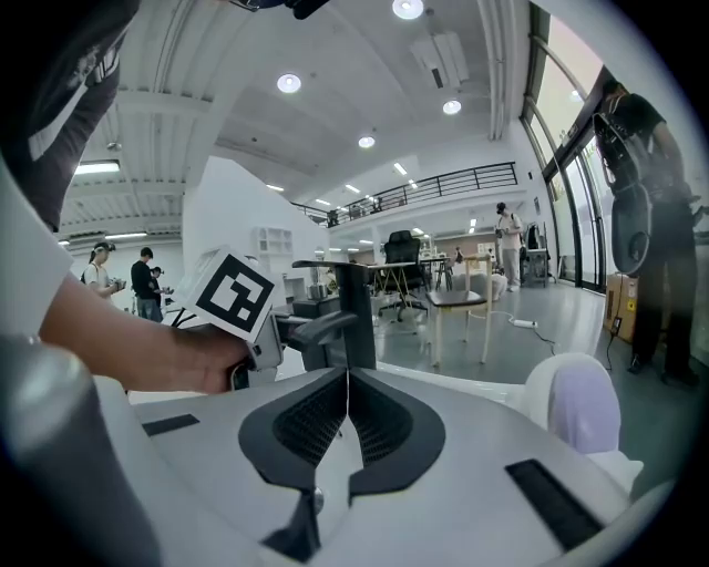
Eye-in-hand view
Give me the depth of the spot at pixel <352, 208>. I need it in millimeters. The depth is 6977 mm.
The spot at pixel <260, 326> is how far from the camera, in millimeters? Close to 138 mm.
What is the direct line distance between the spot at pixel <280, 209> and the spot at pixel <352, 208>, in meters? About 3.788 m.
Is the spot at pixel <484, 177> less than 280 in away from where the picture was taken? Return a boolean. True
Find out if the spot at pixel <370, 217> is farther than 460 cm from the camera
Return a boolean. True
